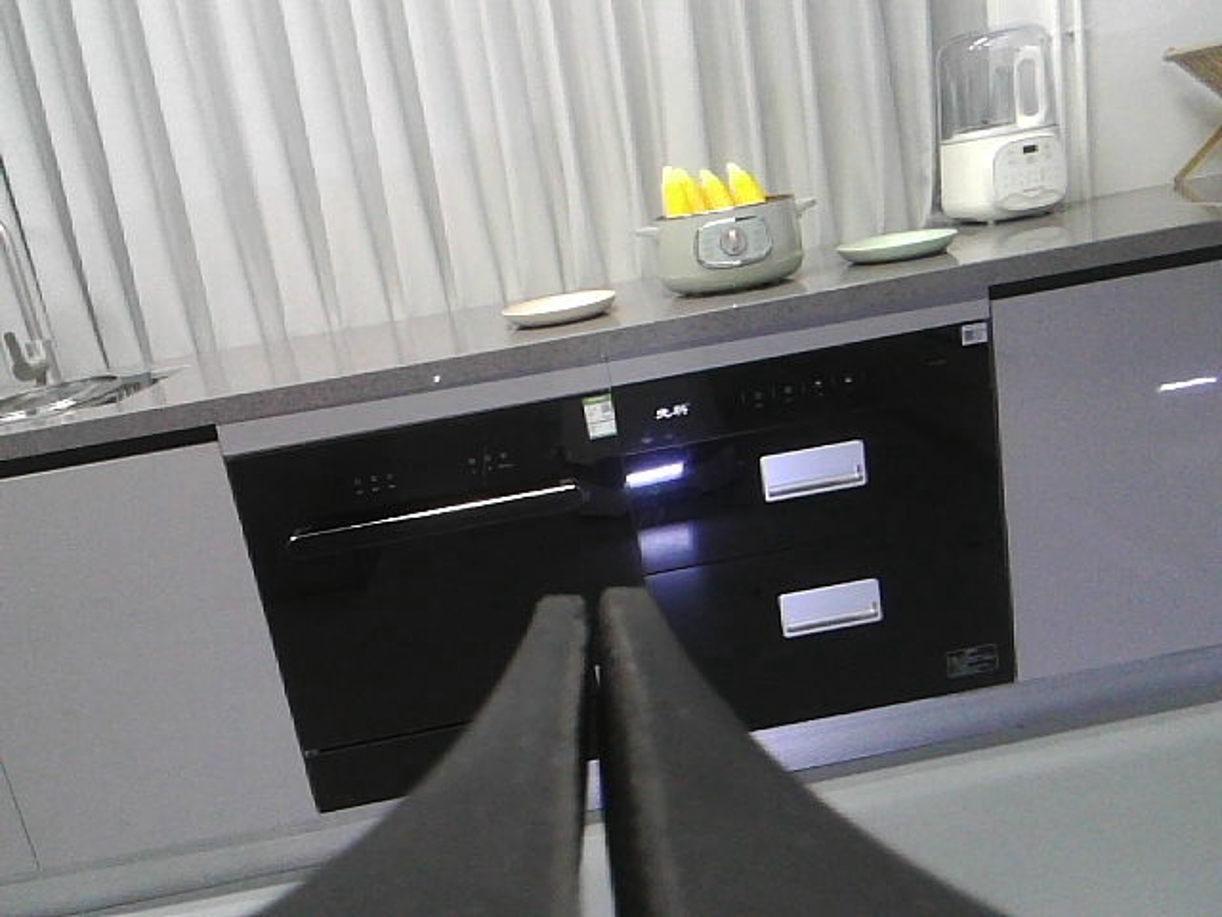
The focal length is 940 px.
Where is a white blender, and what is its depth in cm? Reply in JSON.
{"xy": [1003, 170], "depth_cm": 180.9}
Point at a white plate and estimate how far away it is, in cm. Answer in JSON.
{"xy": [566, 306], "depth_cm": 163.6}
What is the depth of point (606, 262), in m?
2.025
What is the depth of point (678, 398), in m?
1.450
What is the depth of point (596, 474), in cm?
146.9
